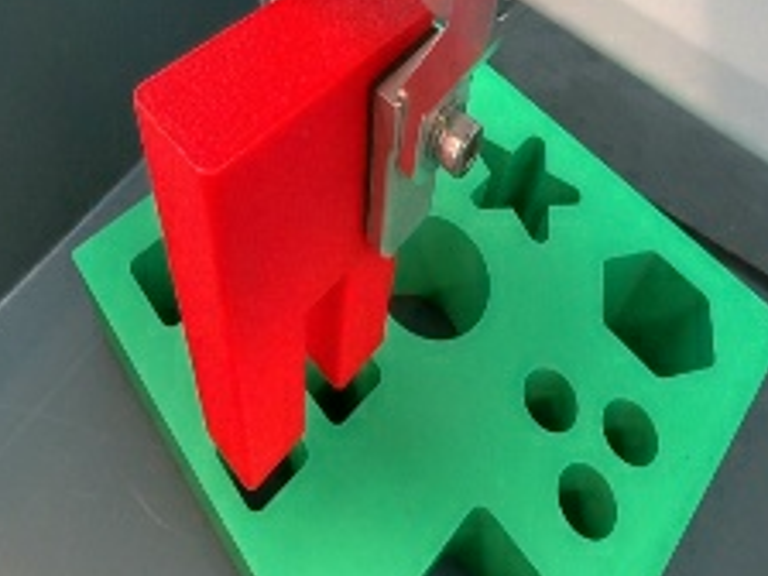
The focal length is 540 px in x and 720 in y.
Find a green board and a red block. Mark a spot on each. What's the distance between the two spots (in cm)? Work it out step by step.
Green board: pixel (560, 378), depth ≈ 22.0 cm
Red block: pixel (255, 138), depth ≈ 10.1 cm
Offset in the image plane ≈ 12.1 cm
Depth offset = 22.0 - 10.1 = 11.9 cm
Total distance = √(offset in the image plane² + depth offset²) = √(12.1² + 11.9²) = 17.0 cm
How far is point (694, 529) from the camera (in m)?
0.244
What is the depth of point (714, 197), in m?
0.312
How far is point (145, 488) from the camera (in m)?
0.239
